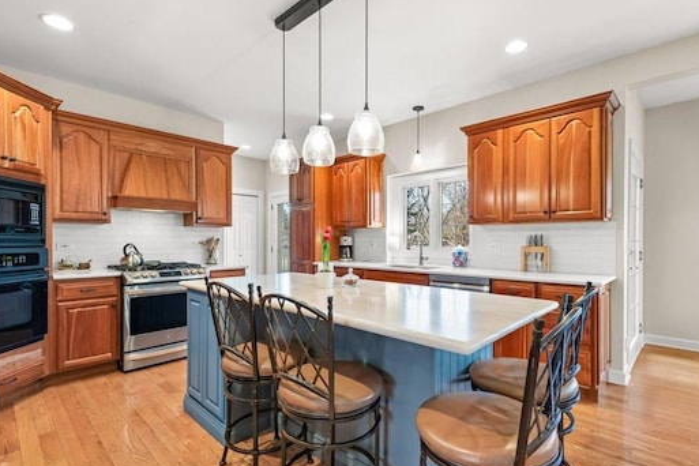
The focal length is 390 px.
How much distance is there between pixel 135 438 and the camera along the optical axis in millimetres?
2414

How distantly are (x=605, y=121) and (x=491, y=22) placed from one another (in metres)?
1.28

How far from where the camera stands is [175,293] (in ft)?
12.7

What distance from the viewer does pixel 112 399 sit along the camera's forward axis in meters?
3.00

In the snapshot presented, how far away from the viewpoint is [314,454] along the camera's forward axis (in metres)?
2.15

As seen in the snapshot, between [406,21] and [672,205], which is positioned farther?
[672,205]

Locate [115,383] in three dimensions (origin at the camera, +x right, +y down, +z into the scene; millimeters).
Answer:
(-1988, 1285, 3341)

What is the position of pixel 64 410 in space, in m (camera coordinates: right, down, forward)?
(-2.03, 1.28, 2.82)

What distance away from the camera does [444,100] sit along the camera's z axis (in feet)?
13.8

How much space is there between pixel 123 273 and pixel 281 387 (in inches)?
106

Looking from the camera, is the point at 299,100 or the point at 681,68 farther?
the point at 299,100

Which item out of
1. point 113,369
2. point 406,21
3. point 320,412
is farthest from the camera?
point 113,369

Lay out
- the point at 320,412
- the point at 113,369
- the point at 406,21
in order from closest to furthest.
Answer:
1. the point at 320,412
2. the point at 406,21
3. the point at 113,369

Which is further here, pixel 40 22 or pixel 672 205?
pixel 672 205

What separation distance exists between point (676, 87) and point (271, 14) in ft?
12.7

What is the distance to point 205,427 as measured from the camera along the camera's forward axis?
2513mm

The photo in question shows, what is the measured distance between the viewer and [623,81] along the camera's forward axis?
124 inches

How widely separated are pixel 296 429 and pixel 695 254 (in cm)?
447

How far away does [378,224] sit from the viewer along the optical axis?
5004 mm

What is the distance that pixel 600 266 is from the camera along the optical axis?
10.8 feet

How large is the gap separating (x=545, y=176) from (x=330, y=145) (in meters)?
2.03

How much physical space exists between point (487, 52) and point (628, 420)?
2903 millimetres

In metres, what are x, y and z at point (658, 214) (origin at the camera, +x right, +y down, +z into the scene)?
(3.45, -0.20, 4.18)
